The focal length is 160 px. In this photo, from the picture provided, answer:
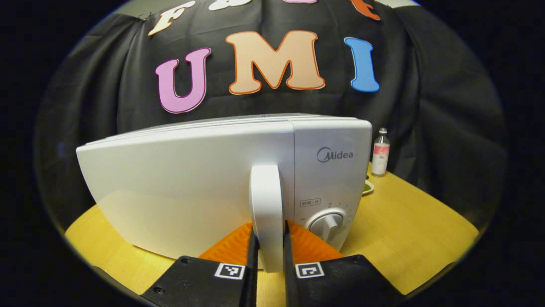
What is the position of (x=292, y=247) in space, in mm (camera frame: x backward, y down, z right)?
(-93, 75, 14)

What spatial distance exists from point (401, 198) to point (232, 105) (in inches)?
24.96

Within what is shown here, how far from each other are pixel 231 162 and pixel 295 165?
4.7cm

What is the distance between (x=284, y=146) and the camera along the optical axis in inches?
4.31

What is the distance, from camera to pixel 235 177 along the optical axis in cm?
11.5

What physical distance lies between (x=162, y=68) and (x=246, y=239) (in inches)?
30.34

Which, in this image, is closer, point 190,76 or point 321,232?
point 321,232

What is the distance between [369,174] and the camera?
1.596 ft

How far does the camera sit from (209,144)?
106mm

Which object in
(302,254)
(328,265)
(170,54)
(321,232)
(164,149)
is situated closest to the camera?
(328,265)

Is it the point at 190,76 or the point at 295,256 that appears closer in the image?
the point at 295,256

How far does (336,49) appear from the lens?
446 millimetres

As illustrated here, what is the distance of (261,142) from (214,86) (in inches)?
20.50

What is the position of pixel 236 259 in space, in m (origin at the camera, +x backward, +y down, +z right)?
(-0.078, 0.077, -0.023)

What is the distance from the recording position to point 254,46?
44.5 centimetres

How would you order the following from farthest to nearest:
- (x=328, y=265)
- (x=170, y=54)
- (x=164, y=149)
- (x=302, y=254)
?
(x=170, y=54)
(x=164, y=149)
(x=302, y=254)
(x=328, y=265)

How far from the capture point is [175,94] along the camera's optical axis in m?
0.52

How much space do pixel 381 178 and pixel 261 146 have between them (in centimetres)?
51.3

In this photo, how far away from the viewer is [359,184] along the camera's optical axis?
126mm

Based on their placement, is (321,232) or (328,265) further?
(321,232)

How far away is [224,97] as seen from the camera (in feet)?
1.70

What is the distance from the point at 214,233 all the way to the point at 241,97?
50.0cm

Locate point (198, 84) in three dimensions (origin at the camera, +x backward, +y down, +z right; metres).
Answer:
(-0.502, -0.297, -0.280)
